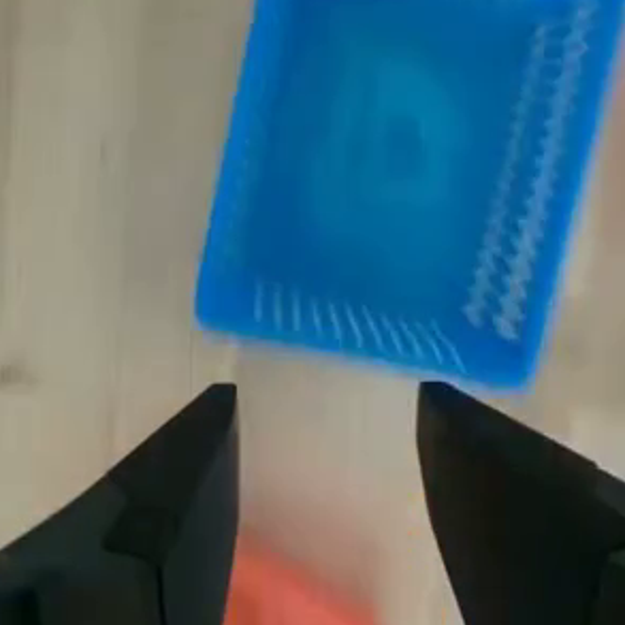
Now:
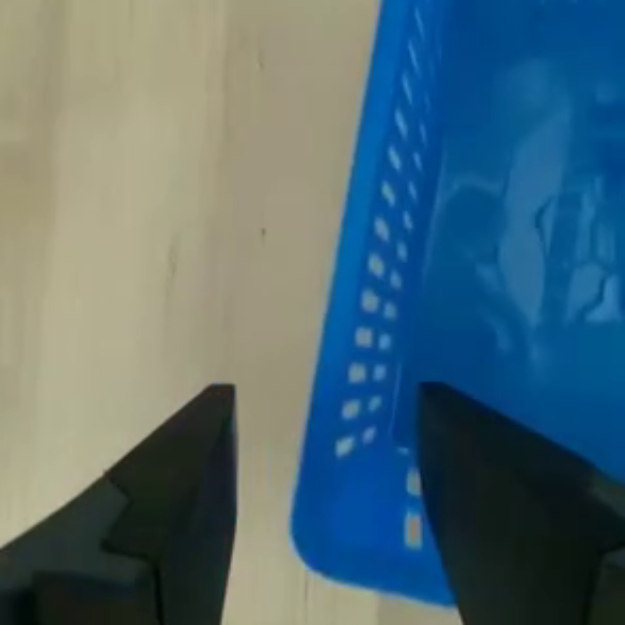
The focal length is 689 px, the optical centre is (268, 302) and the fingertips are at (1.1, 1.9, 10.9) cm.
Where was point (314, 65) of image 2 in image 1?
[204, 22]
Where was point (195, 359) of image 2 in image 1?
[123, 222]
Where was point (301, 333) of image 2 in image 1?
[195, 206]
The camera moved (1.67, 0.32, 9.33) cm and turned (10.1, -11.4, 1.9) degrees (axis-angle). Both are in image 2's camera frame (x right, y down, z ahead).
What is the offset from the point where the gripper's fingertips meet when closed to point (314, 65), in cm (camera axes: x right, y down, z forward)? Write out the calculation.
Match in image 1: (204, 22)
Lens distortion: small
With the camera's turn undone = (204, 22) rotated by (-10.1, 11.4, -1.9) degrees = (335, 155)
Parallax in y = 155 - 65 = 90 px
Pixels from centre = 155 - 302 = -147 px
Depth = (focal length * move down - pixels from centre * move ahead) / parallax = (689 * 0.32 - (-147) * 9.33) / 90 = (220.48 - (-1371.51)) / 90 = 1591.99 / 90 = 17.7 cm
Right of the camera = (x - centre x) * depth / focal length = (314 - 268) * 17.7 / 689 = 1.2 cm
Down from the camera = (y - centre y) * depth / focal length = (65 - 302) * 17.7 / 689 = -6.1 cm
From the fingertips = (right, down, depth) - fingertips = (1.2, -6.1, 17.7) - (1.1, 1.9, 10.9) = (0.1, -8.0, 6.8) cm
Between the fingers? no
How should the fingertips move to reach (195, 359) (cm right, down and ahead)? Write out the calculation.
Match in image 1: (123, 222)
Lens distortion: small
With the camera's turn undone = (123, 222) rotated by (-10.1, 11.4, -1.9) degrees = (262, 347)
Parallax in x = 262 - 195 = 67 px
Pixels from centre = 262 - 268 = -6 px
Depth = (focal length * move right - pixels from centre * move ahead) / parallax = (689 * 1.67 - (-6) * 9.33) / 67 = (1150.63 - (-55.98)) / 67 = 1206.61 / 67 = 18.0 cm
Right of the camera = (x - centre x) * depth / focal length = (195 - 268) * 18.0 / 689 = -1.9 cm
Down from the camera = (y - centre y) * depth / focal length = (359 - 302) * 18.0 / 689 = 1.5 cm
From the fingertips = (right, down, depth) - fingertips = (-1.9, 1.5, 18.0) - (1.1, 1.9, 10.9) = (-3.0, -0.4, 7.1) cm
Between the fingers? no
